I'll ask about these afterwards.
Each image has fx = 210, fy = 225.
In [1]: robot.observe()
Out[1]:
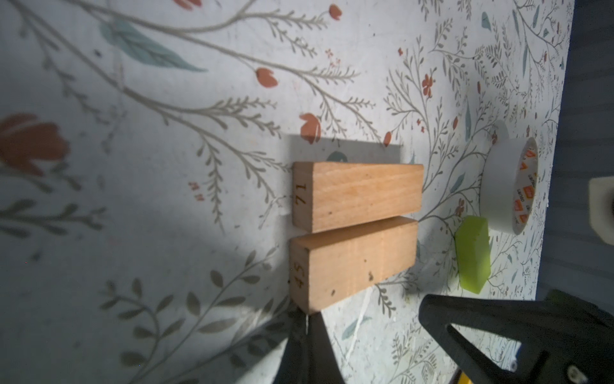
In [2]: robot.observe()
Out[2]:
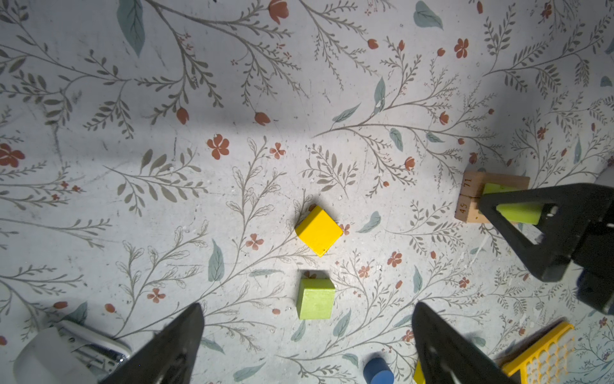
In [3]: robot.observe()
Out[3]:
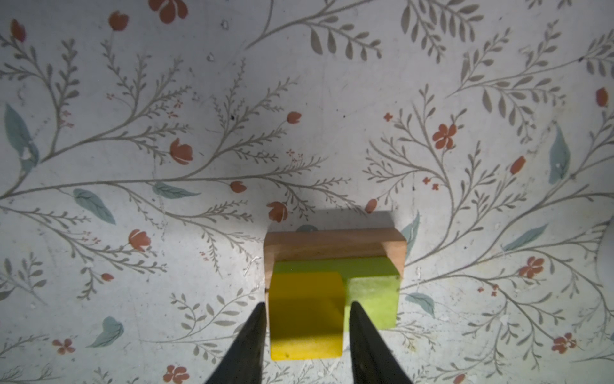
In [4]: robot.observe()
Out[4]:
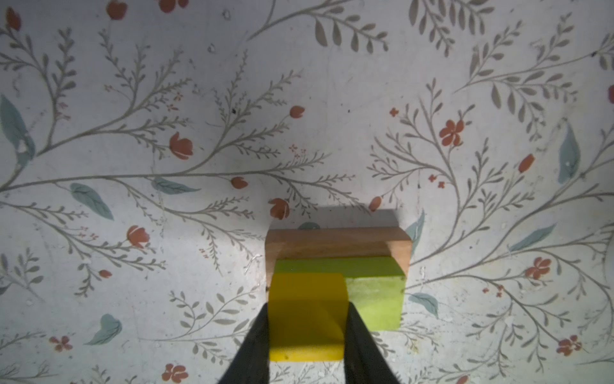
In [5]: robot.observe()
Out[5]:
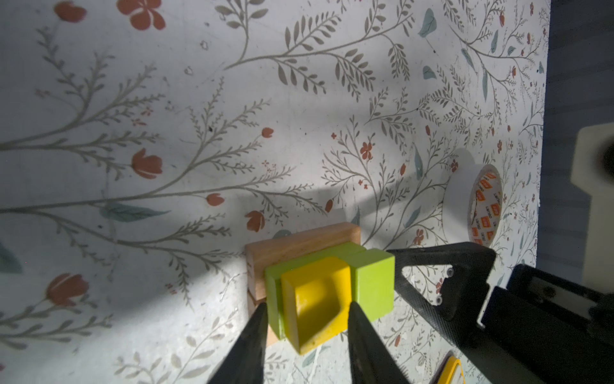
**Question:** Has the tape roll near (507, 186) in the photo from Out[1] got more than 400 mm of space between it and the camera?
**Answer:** no

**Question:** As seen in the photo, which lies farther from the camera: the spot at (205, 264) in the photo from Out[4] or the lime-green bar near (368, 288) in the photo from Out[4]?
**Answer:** the spot at (205, 264) in the photo from Out[4]

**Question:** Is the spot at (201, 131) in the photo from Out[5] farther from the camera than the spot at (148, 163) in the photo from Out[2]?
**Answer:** no

